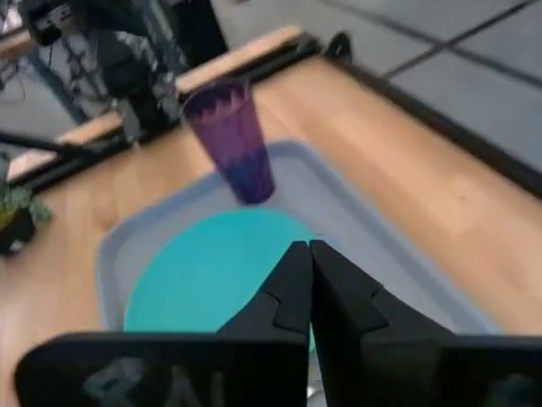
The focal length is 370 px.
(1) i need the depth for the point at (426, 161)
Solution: Approximately 49.3 centimeters.
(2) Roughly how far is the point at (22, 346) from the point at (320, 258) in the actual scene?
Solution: Approximately 52.4 centimeters.
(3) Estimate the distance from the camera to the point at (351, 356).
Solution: Approximately 6.4 centimeters.
